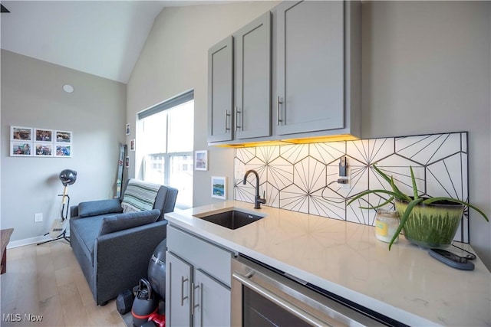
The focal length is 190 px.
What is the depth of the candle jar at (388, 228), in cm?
80.7
